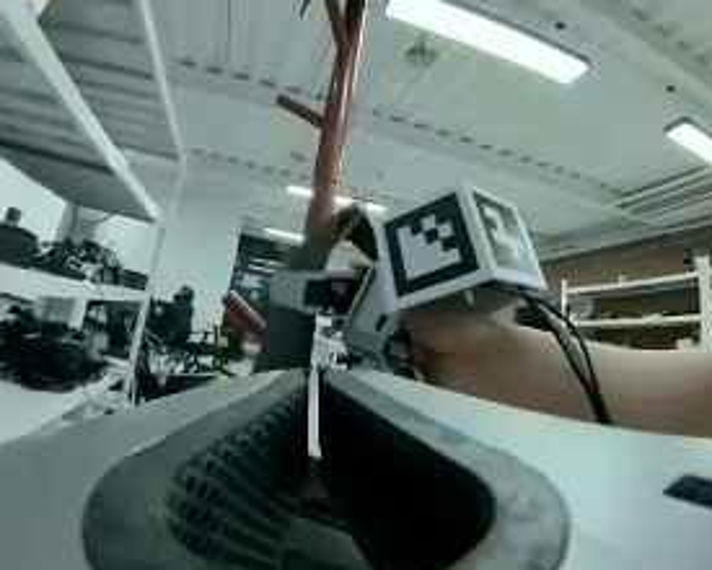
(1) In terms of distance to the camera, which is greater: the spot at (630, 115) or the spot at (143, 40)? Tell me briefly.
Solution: The spot at (630, 115) sits farther back.
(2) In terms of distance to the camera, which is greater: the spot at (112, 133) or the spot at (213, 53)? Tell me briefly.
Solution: The spot at (213, 53) sits farther back.
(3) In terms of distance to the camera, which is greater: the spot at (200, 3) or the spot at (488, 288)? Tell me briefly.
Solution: The spot at (200, 3) sits farther back.
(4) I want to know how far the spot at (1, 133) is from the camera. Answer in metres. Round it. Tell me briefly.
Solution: Approximately 0.9 metres.
